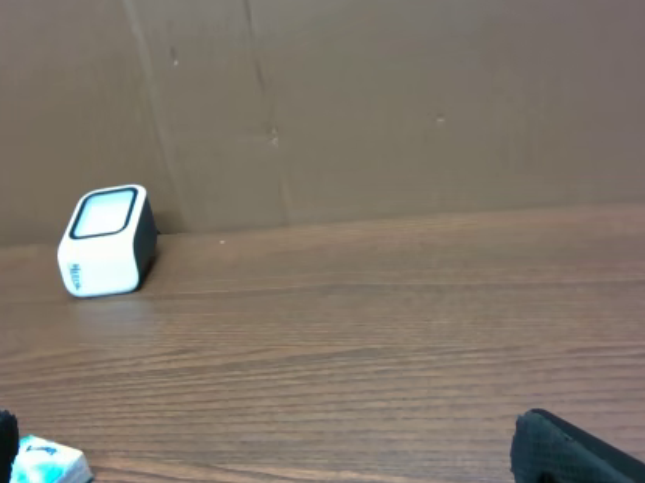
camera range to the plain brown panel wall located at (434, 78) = 56.5 cm
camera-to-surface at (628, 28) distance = 52.3 cm
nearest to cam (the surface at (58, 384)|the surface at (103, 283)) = the surface at (58, 384)
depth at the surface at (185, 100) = 61.2 cm
